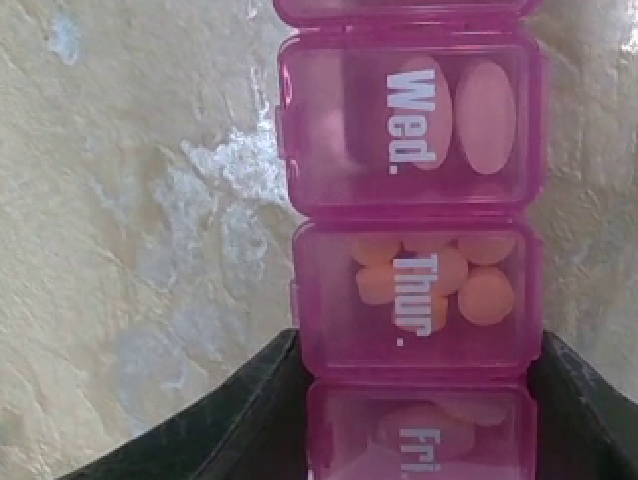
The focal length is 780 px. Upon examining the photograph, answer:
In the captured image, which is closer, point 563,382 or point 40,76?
point 563,382

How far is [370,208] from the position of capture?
0.397 ft

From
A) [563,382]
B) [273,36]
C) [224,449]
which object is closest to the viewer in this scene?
[224,449]

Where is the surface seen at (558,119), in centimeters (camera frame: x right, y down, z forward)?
(4.2, -2.1, 13.3)

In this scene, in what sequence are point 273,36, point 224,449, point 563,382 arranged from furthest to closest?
1. point 273,36
2. point 563,382
3. point 224,449

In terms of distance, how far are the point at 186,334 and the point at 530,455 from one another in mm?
74

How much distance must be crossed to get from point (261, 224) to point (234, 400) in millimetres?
54

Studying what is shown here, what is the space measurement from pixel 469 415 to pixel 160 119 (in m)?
0.079

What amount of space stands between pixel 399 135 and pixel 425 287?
0.081 ft

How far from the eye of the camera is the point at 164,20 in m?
0.145

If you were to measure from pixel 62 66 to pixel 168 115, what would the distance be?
0.022m

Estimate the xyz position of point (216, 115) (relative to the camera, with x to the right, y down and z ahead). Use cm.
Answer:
(-1.9, -2.3, 14.9)

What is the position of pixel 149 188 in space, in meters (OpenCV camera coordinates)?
(-0.032, -0.010, 0.157)

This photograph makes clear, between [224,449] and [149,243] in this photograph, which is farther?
[149,243]

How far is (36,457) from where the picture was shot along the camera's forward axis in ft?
0.609

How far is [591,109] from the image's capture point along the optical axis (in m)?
0.131

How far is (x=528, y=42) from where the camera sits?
0.364ft

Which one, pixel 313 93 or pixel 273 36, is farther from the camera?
pixel 273 36

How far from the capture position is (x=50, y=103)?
0.157 metres

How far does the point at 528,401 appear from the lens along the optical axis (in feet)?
0.419

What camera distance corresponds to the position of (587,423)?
9.2 cm

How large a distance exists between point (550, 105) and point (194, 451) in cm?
8.4

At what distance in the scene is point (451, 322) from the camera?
12.5 centimetres
